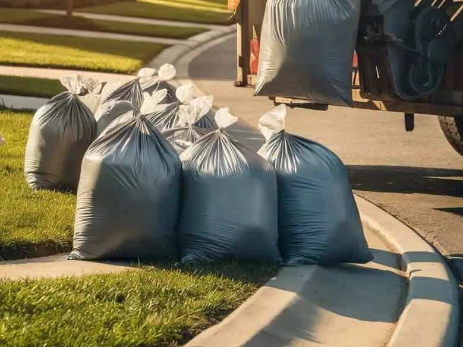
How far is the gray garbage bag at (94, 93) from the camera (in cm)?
782.8
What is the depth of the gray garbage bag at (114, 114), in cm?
732.4
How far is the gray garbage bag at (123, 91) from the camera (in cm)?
778.5
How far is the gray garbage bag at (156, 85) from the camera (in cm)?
784.0
